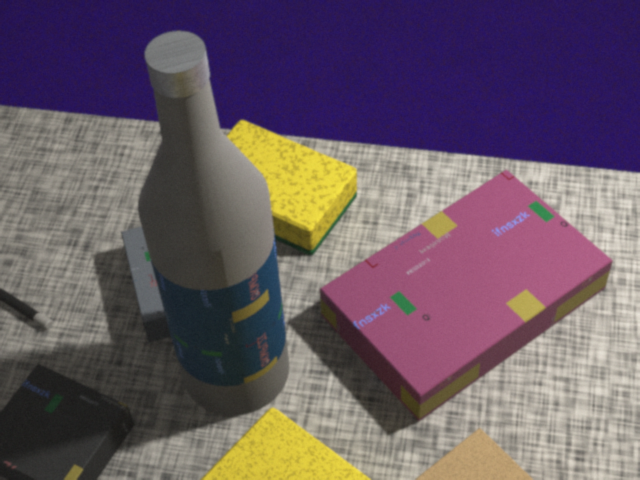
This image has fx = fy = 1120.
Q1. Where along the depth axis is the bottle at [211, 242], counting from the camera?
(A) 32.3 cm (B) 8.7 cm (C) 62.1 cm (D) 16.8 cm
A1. (C) 62.1 cm

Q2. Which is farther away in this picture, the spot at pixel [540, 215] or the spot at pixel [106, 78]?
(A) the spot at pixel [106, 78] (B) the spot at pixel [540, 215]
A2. (A) the spot at pixel [106, 78]

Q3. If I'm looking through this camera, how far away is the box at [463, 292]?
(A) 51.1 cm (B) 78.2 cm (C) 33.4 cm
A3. (B) 78.2 cm

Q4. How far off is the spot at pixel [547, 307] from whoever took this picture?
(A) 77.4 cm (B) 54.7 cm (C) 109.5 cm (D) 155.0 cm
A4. (A) 77.4 cm

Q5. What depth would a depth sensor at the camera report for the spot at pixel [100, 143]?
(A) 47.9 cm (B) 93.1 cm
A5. (B) 93.1 cm

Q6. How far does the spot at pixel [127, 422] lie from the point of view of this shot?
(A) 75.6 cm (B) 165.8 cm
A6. (A) 75.6 cm

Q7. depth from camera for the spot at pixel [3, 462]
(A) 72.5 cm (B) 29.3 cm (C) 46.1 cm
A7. (A) 72.5 cm

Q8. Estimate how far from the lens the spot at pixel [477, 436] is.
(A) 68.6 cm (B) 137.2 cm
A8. (A) 68.6 cm

